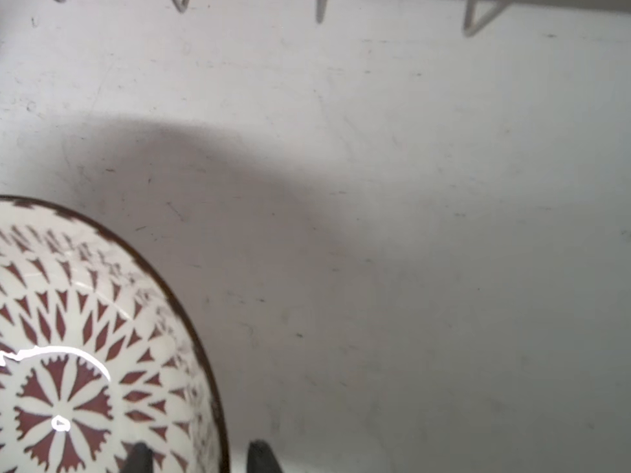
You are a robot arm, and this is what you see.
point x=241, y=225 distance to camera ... 15 centimetres.
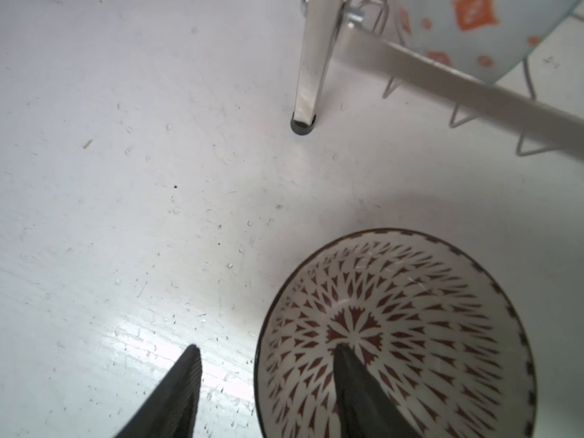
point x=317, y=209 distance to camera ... 17 centimetres.
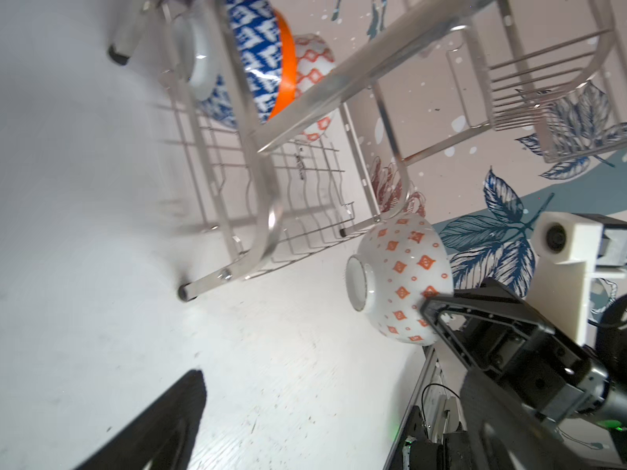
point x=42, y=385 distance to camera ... 18 centimetres.
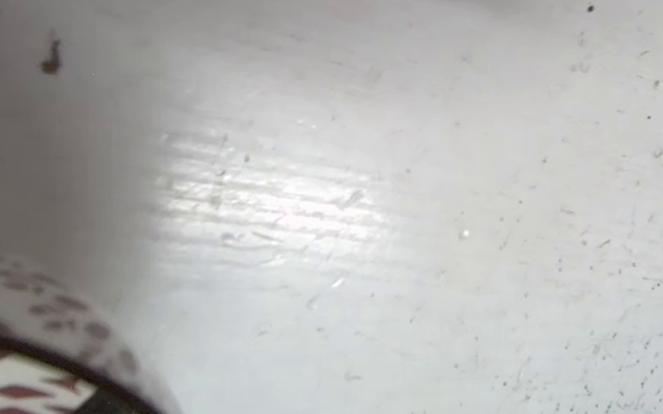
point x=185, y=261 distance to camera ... 14 centimetres.
